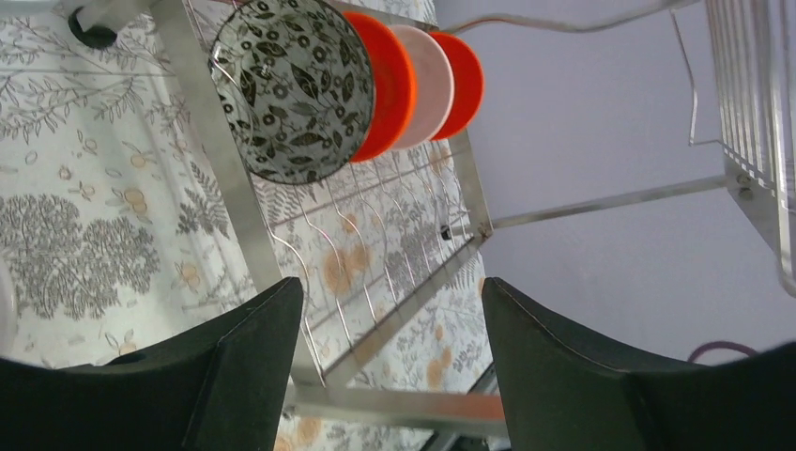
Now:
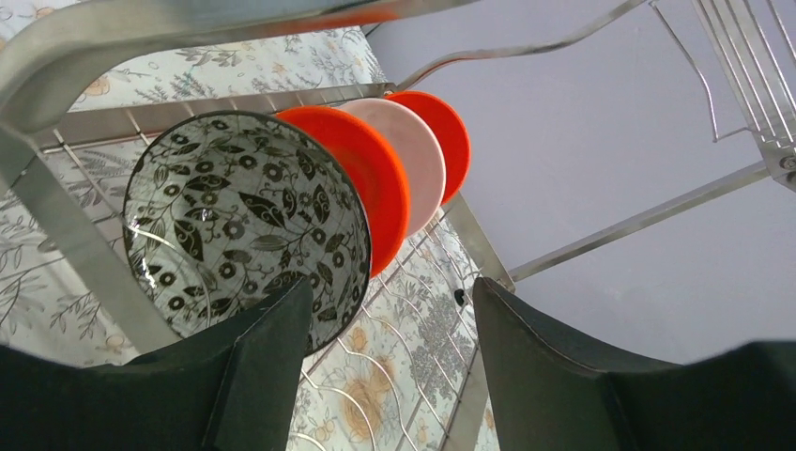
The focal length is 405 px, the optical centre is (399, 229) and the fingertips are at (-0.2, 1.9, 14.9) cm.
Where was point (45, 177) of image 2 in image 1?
[174, 3]
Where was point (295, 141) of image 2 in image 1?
[340, 28]
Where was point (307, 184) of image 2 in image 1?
[341, 70]
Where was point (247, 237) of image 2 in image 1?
[288, 99]
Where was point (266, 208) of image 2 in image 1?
[307, 81]
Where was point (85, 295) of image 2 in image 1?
[169, 106]
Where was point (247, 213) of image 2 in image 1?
[293, 82]
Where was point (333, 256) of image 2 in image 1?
[346, 128]
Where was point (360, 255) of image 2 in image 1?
[364, 129]
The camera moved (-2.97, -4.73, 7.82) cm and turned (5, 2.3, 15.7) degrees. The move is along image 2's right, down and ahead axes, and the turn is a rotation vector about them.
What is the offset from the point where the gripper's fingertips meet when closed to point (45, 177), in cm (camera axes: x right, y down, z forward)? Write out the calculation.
In image 1: (174, 3)
Lens distortion: small
With the camera's turn undone = (174, 3) rotated by (-5, -2.3, -15.7) degrees = (113, 111)
Disparity in x = 113 - 45 = 68 px
Pixels from centre = 113 - 399 = -286 px
Depth = (focal length · move right - pixels from centre · move ahead) / disparity = (405 · (-2.97) - (-286) · 7.82) / 68 = (-1202.85 - (-2236.52)) / 68 = 1033.67 / 68 = 15.2 cm
Right of the camera ≈ -13.5 cm
Down from the camera ≈ -2.0 cm
From the fingertips = (right, down, depth) - fingertips = (-13.5, -2.0, 15.2) - (-0.2, 1.9, 14.9) = (-13.3, -3.9, 0.3) cm
Between the fingers? no
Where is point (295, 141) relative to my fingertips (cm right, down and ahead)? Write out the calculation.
In image 1: (340, 28)
Lens distortion: small
With the camera's turn undone = (340, 28) rotated by (-5, -2.3, -15.7) degrees = (280, 93)
Disparity in y = 93 - 141 = -48 px
Pixels from centre = 93 - 229 = -136 px
Depth = (focal length · move down - pixels from centre · move ahead) / disparity = (405 · (-4.73) - (-136) · 7.82) / (-48) = (-1915.65 - (-1063.52)) / (-48) = -852.13 / (-48) = 17.8 cm
Right of the camera = (x - centre x) · depth / focal length = (295 - 399) · 17.8 / 405 = -4.6 cm
Down from the camera = (y - centre y) · depth / focal length = (141 - 229) · 17.8 / 405 = -3.9 cm
From the fingertips = (right, down, depth) - fingertips = (-4.6, -3.9, 17.8) - (-0.2, 1.9, 14.9) = (-4.4, -5.8, 2.9) cm
Between the fingers? no
